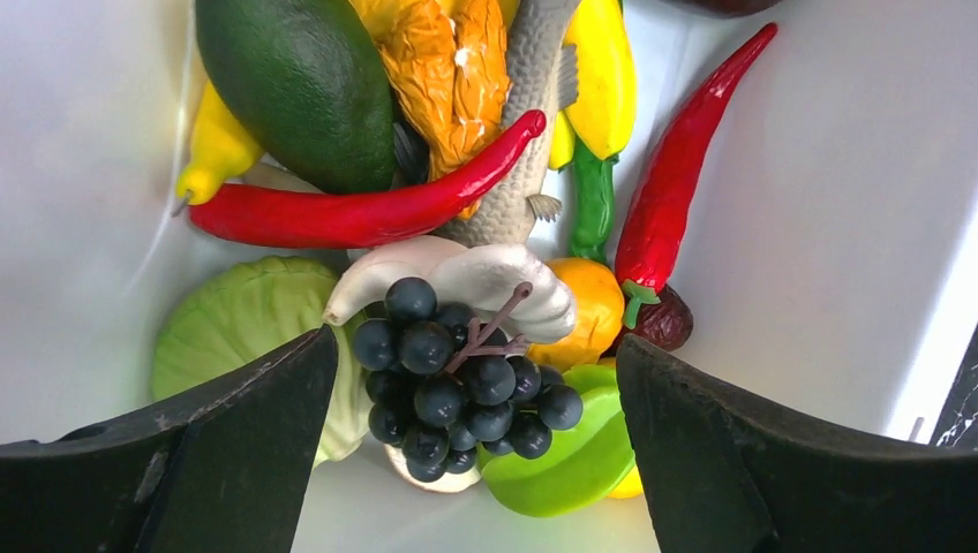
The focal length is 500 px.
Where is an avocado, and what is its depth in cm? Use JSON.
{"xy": [290, 57], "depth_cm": 16.5}
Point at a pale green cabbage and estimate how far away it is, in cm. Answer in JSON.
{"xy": [256, 305], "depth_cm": 19.5}
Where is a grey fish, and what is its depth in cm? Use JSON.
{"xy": [541, 63], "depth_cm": 20.9}
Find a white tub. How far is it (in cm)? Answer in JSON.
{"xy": [826, 277], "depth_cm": 21.5}
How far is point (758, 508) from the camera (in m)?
0.072
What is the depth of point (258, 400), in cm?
10.0
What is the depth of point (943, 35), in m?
0.187
